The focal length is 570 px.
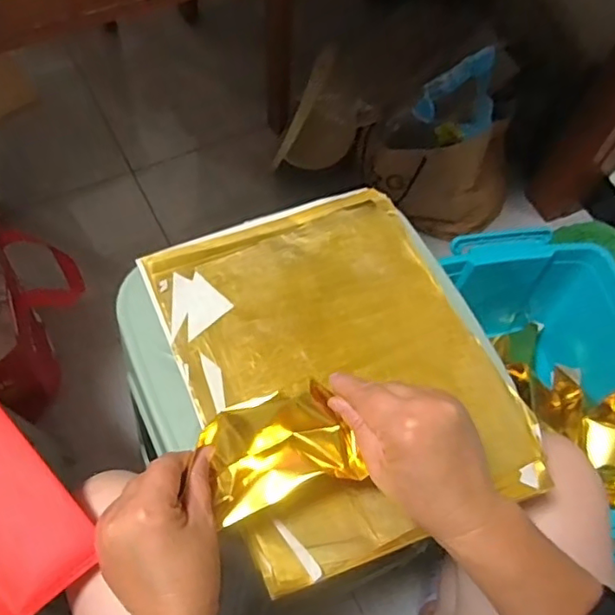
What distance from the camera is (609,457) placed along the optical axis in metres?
0.854

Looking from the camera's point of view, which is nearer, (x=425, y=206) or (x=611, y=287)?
(x=611, y=287)

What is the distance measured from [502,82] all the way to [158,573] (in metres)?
1.132

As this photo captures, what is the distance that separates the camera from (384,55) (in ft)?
3.916

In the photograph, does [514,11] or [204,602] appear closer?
[204,602]

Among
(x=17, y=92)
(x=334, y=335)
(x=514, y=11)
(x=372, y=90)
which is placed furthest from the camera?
(x=514, y=11)

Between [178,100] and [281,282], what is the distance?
43.96 inches

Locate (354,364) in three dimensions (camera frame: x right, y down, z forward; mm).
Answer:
(38, 52, 486)

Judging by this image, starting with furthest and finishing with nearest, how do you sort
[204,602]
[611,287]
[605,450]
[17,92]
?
[17,92], [611,287], [605,450], [204,602]

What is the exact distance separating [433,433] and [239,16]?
4.251 ft

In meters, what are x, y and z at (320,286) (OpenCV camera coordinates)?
(0.009, -0.013, 0.525)

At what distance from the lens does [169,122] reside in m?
1.449

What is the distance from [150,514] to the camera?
0.298 meters

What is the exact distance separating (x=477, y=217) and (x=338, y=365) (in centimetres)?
82.9

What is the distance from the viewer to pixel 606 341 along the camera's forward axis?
0.945m

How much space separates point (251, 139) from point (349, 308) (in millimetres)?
886

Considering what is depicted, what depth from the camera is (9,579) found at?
1.199ft

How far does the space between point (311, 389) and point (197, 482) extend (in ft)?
0.324

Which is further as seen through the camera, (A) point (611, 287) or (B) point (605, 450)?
(A) point (611, 287)

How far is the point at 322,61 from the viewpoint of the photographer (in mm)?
1074

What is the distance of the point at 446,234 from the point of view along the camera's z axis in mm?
1202

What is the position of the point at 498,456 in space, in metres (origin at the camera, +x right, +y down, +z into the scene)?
(0.147, 0.119, 0.444)

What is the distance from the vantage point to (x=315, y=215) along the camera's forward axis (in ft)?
1.844
